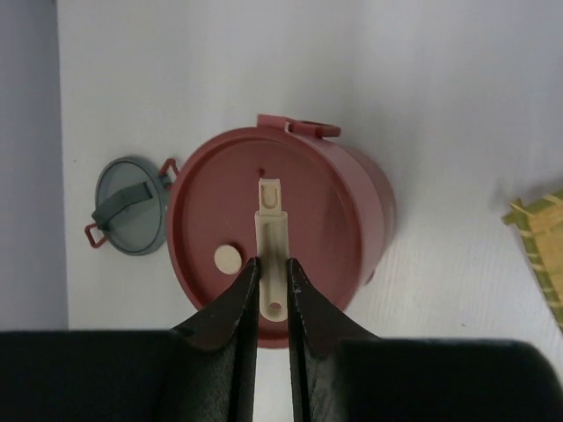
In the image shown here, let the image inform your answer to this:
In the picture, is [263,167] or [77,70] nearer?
[263,167]

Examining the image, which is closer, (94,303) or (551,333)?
(551,333)

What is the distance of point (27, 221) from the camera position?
0.589 meters

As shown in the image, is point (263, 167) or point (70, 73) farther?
point (70, 73)

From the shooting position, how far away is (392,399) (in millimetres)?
30

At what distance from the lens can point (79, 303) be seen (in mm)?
599

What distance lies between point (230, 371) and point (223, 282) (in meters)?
0.205

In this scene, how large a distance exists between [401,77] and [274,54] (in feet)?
0.461

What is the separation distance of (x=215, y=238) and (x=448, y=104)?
9.38 inches

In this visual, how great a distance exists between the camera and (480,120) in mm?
299

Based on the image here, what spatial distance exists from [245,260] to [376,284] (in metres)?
0.179

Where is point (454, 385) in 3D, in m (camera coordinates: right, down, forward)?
(0.016, 0.016, 0.031)

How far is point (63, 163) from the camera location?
568 millimetres

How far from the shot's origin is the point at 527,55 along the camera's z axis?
0.279 metres

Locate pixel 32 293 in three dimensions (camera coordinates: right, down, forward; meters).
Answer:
(-0.447, 0.143, 0.613)

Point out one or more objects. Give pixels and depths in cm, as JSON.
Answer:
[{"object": "beige stick", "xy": [270, 221], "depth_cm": 14.6}]

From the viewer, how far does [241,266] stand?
0.776 feet

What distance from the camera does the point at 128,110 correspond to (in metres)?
0.485
